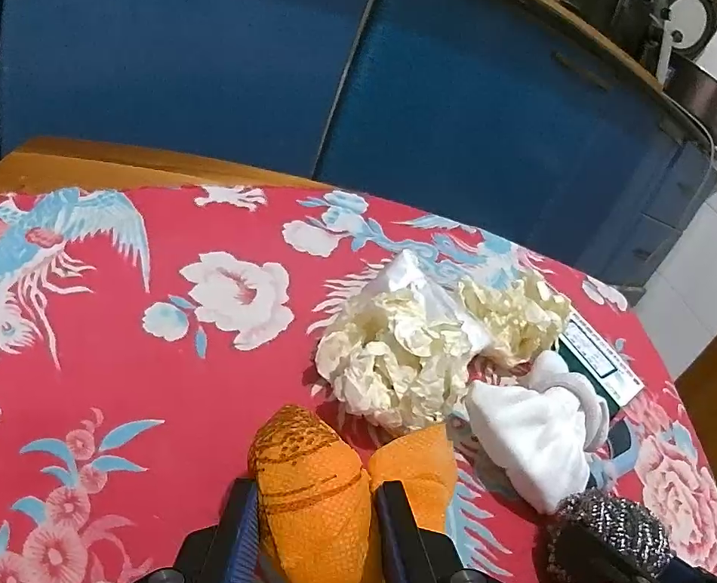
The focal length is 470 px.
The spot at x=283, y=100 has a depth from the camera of 0.501 m.
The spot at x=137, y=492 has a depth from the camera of 0.140 m.
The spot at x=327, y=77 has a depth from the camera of 0.504 m.
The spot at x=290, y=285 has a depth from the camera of 0.254 m.
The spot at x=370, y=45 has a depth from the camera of 0.494 m.
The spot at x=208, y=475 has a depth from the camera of 0.155 m.
